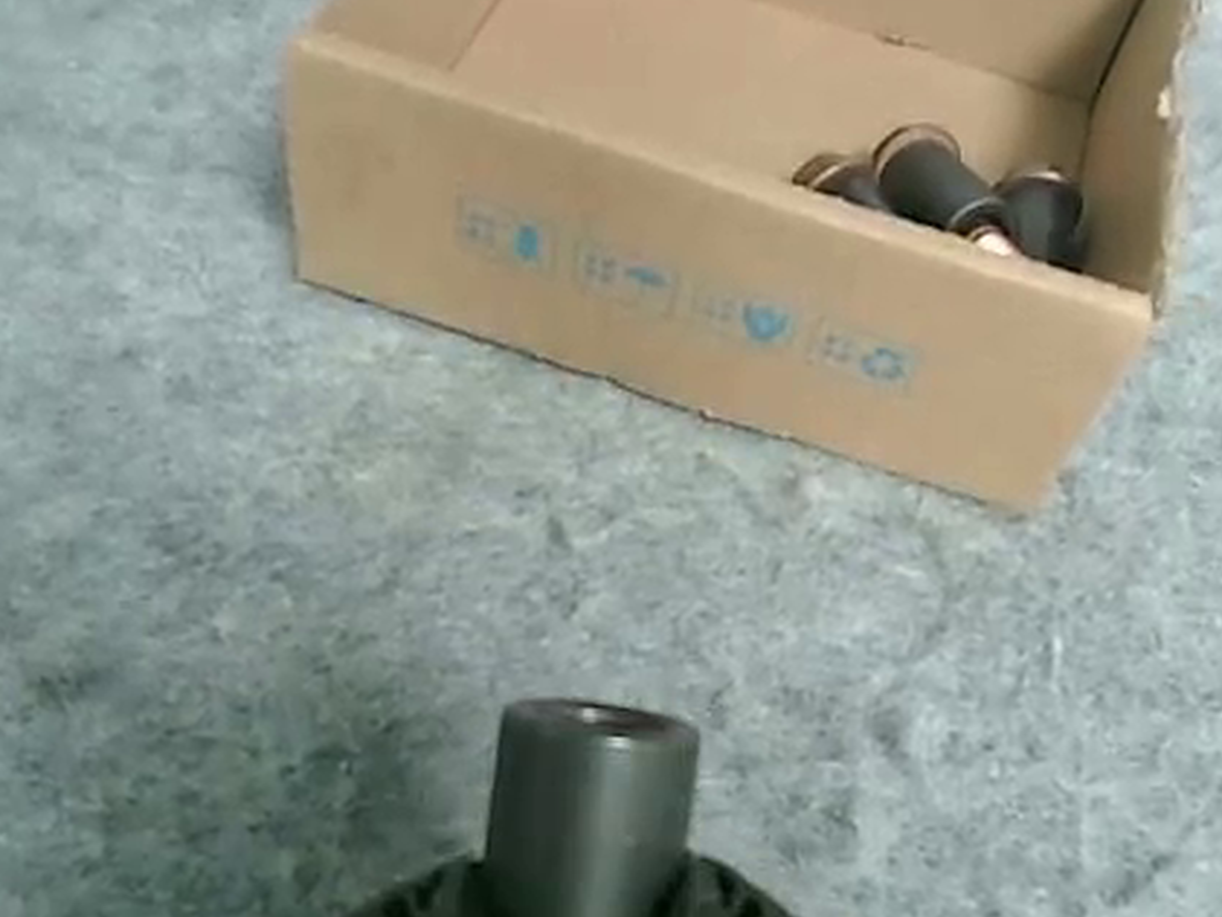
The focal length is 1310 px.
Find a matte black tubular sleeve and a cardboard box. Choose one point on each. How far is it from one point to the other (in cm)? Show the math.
Matte black tubular sleeve: pixel (596, 782), depth ≈ 12.0 cm
Cardboard box: pixel (544, 149), depth ≈ 21.4 cm
Difference in the image plane ≈ 9.5 cm
Depth difference = 21.4 − 12.0 = 9.4 cm
Distance = √(difference in the image plane² + depth difference²) = √(9.5² + 9.4²) = 13.4 cm
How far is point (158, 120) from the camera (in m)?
0.278
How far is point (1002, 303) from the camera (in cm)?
21.2
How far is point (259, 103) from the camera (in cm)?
28.6
